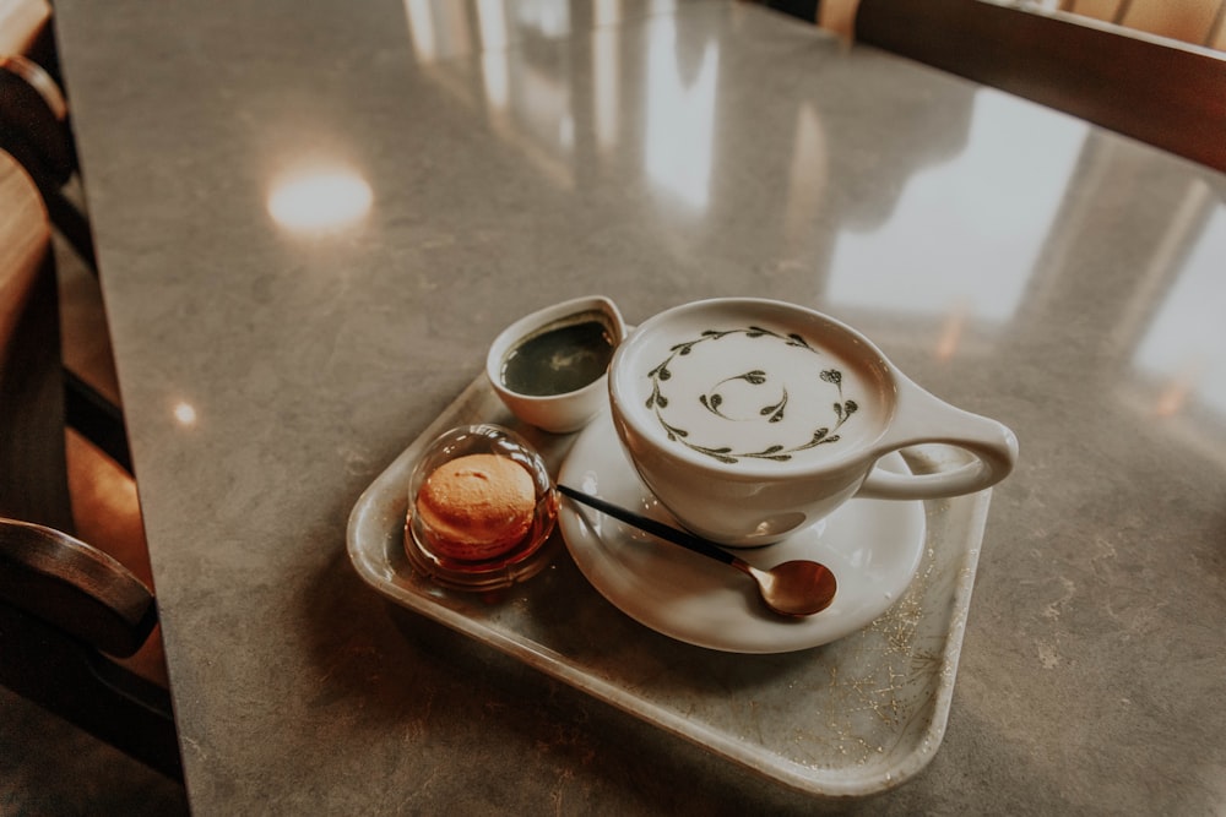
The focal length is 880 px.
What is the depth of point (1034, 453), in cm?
42.8
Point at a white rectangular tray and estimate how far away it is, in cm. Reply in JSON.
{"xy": [706, 690], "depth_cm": 31.8}
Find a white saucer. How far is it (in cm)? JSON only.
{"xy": [720, 588], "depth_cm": 33.4}
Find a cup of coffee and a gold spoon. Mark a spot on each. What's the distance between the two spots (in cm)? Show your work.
Cup of coffee: at (781, 419), depth: about 32.6 cm
Gold spoon: at (771, 583), depth: about 32.8 cm
Difference in the image plane: about 6.2 cm
Depth difference = 32.8 - 32.6 = 0.2 cm
Straight-line distance = sqrt(difference in the image plane^2 + depth difference^2) = sqrt(6.2^2 + 0.2^2) = 6.2 cm
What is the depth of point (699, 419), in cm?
32.7
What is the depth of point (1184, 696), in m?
0.331
